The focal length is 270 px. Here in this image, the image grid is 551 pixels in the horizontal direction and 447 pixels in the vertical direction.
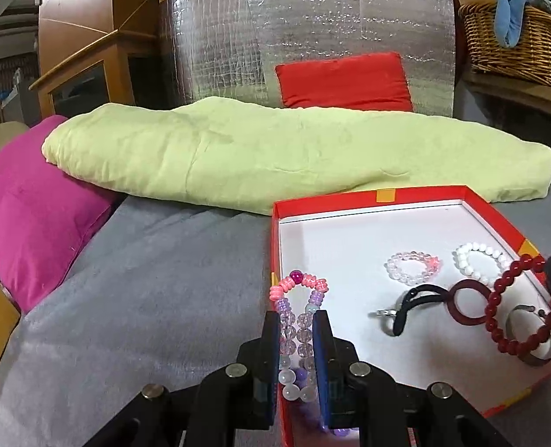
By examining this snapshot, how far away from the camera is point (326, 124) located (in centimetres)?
38.5

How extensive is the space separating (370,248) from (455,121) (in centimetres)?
34.4

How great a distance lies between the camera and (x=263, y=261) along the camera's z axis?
0.272 meters

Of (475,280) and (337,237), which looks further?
(337,237)

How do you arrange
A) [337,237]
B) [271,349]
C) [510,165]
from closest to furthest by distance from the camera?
[271,349] < [337,237] < [510,165]

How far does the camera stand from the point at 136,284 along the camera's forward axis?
0.260 meters

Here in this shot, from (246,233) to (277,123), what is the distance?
7.07 inches

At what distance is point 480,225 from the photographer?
0.860 ft

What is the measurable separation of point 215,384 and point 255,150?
29.0cm

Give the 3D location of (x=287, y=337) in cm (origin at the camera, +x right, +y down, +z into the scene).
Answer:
(0.5, 5.4, 11.9)

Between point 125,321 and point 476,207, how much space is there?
1.387ft

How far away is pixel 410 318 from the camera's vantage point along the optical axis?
176mm

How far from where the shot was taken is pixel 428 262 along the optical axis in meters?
0.223

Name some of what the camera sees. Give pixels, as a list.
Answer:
- pastel bracelet (299, 295)
- box (495, 207)

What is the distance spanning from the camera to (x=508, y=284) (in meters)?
0.110

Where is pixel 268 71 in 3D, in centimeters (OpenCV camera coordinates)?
(-3.1, -50.7, 79.4)

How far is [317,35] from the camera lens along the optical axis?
2.331ft

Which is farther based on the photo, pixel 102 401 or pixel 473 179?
pixel 473 179
